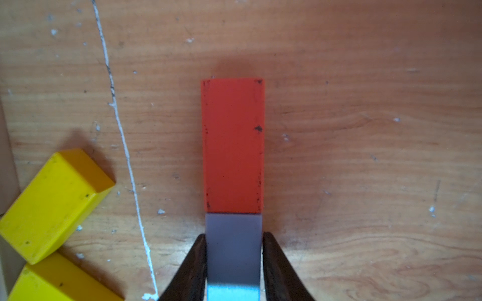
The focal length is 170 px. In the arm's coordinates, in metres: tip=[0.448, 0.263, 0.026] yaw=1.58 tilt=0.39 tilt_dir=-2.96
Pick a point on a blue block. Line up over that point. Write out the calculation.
Blue block: pixel (233, 260)
Going straight down, the gripper lands at: (236, 242)
Error right in the picture ≈ -0.001 m
Error up in the picture ≈ -0.001 m
Picture right, in the arm's axes = (cos(yaw), sin(yaw)) = (cos(1.58), sin(1.58)) = (-0.009, 1.000)
Picture up, in the arm's axes = (-sin(yaw), cos(yaw)) = (-1.000, -0.009)
Move = error right × picture right + error up × picture up = -0.001 × (-0.009, 1.000) + (-0.001) × (-1.000, -0.009) = (0.001, -0.001) m
New position = tip + move = (0.448, 0.263) + (0.001, -0.001) = (0.449, 0.262) m
Length of the move = √(0.001² + (-0.001)²) = 0.001 m
Lined up already (within 0.02 m)? 0.001 < 0.02, so yes
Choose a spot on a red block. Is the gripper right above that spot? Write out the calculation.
Red block: pixel (232, 146)
Going straight down, the gripper lands at: (236, 242)
Error right in the picture ≈ -0.002 m
Error up in the picture ≈ 0.053 m
Picture right, in the arm's axes = (cos(yaw), sin(yaw)) = (cos(1.58), sin(1.58)) = (-0.009, 1.000)
Picture up, in the arm's axes = (-sin(yaw), cos(yaw)) = (-1.000, -0.009)
Move = error right × picture right + error up × picture up = -0.002 × (-0.009, 1.000) + 0.053 × (-1.000, -0.009) = (-0.053, -0.002) m
New position = tip + move = (0.448, 0.263) + (-0.053, -0.002) = (0.395, 0.261) m
Length of the move = √((-0.053)² + (-0.002)²) = 0.053 m
Lined up (within 0.02 m)? 0.053 ≥ 0.02, so no
